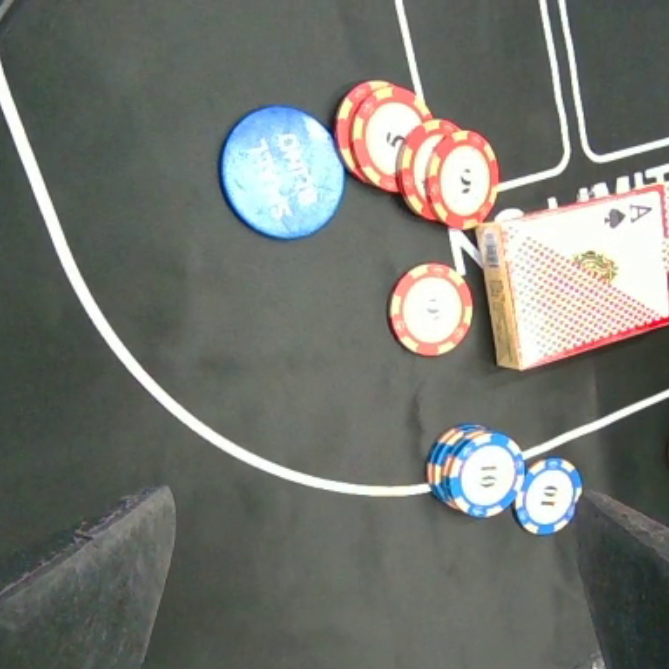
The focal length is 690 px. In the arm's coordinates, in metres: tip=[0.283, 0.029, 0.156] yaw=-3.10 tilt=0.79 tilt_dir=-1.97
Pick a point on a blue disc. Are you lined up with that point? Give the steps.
Blue disc: at (279, 164)
Where the gripper would land if it went straight down: (239, 410)
Error right in the image: about 0.017 m
Error up in the image: about 0.096 m
Image right, in the arm's axes = (cos(yaw), sin(yaw)) = (cos(-3.10), sin(-3.10)) = (-0.999, -0.042)
Image up, in the arm's axes = (-sin(yaw), cos(yaw)) = (0.042, -0.999)
Move = error right * image right + error up * image up = 0.017 * (-0.999, -0.042) + 0.096 * (0.042, -0.999) = (-0.013, -0.097) m
New position = tip + move = (0.283, 0.029) + (-0.013, -0.097) = (0.270, -0.068) m
Length of the move = sqrt((-0.013)^2 + (-0.097)^2) = 0.098 m
Lined up (within 0.02 m)? 0.098 >= 0.02, so no
